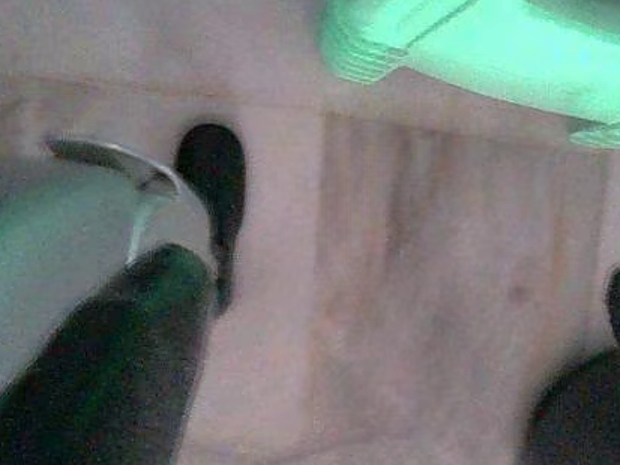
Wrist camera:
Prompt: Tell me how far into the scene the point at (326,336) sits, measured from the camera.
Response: Roughly 26.0 in

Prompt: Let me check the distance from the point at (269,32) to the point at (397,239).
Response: Roughly 9.9 in

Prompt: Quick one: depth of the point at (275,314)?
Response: Roughly 25.8 in

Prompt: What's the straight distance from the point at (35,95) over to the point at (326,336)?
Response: Roughly 15.0 in

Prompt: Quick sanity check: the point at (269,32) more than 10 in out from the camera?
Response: Yes

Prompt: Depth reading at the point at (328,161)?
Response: Roughly 25.3 in

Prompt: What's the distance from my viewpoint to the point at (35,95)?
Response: Roughly 24.3 in

